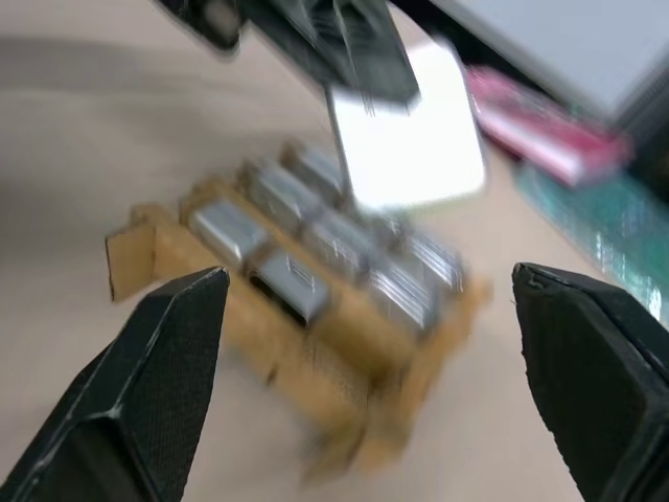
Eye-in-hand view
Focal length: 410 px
In the real scene, pixel [624, 387] and pixel [290, 162] are separated by 25.0 centimeters, point to point.
The distance between the lens and pixel [570, 326] is 7.4 centimeters.
Measured from the camera, pixel [613, 86] is 68.6 centimeters away.
Along the camera's viewing axis, pixel [429, 141] is 11.7 centimeters out.
Looking at pixel [624, 387] and the tray at [324, 365], what sits nearer the lens is pixel [624, 387].
